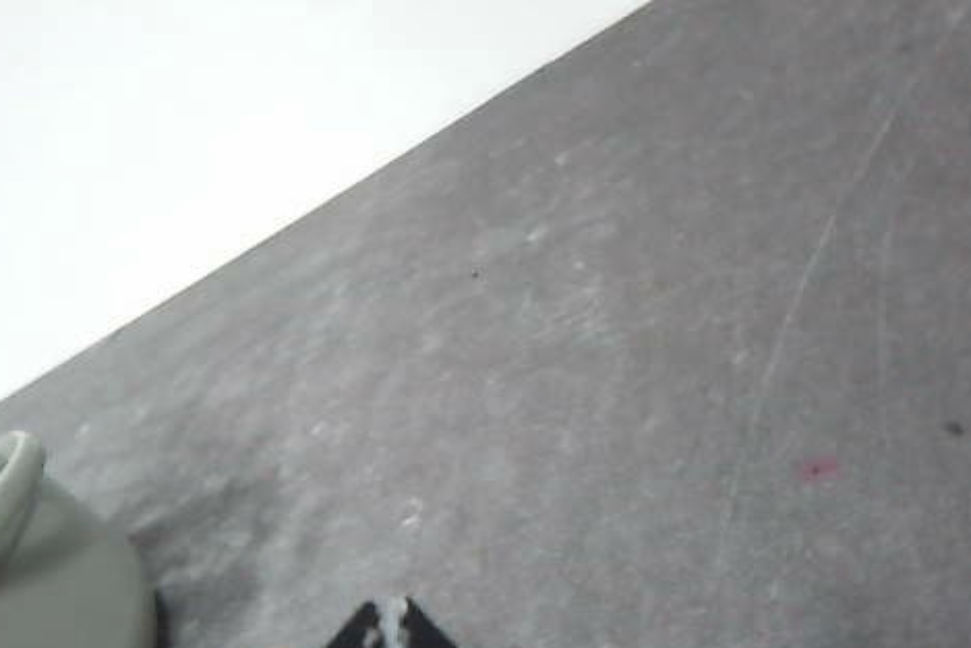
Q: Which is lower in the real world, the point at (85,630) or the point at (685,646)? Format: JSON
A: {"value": "point at (685,646)"}
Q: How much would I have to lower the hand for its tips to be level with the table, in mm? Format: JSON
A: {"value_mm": 127}
